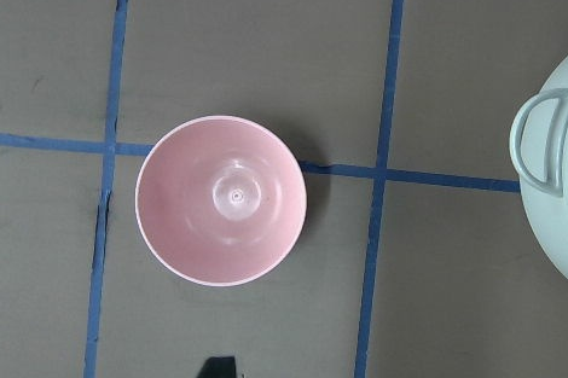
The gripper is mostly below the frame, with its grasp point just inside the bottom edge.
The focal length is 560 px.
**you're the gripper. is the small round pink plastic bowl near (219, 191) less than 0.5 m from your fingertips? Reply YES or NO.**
YES

